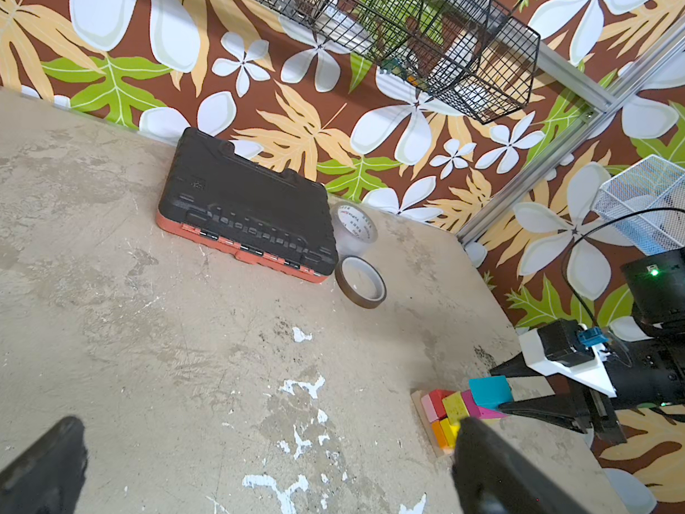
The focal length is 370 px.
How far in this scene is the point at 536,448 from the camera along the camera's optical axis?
663 millimetres

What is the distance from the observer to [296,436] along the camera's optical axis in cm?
42.0

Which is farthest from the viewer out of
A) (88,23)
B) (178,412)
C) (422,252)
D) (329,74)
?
(422,252)

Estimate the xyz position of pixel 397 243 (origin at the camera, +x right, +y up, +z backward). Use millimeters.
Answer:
(105, 28, -822)

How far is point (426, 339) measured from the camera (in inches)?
26.46

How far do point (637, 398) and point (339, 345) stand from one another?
301 millimetres

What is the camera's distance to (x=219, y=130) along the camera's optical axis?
0.65 meters

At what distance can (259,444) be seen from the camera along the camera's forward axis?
0.39 meters

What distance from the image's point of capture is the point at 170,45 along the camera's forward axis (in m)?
0.52

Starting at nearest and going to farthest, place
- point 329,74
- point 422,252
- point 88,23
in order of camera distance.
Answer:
point 88,23 < point 329,74 < point 422,252

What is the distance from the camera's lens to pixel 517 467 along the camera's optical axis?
0.09 metres

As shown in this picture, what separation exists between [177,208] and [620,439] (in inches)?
20.04

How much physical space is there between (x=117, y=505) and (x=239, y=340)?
0.19 metres

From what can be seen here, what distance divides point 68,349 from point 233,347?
0.17m

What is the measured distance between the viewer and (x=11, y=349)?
0.29 meters

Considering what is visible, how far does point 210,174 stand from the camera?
507 millimetres

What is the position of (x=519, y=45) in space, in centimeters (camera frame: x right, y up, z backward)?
(28.5, 33.1, -67.1)

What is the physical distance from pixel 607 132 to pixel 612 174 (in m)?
0.09

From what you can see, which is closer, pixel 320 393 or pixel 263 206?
pixel 320 393

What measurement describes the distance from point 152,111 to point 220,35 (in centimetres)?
17.0

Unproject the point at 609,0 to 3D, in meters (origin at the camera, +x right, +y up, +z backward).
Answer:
(0.440, 0.408, -0.709)

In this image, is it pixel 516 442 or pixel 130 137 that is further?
pixel 516 442

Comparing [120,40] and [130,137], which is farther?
[130,137]
